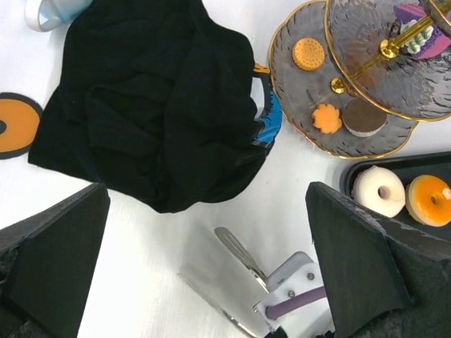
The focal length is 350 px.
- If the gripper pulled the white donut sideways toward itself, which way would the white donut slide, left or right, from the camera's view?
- Left.
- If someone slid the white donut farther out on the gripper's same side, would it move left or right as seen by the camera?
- Right.
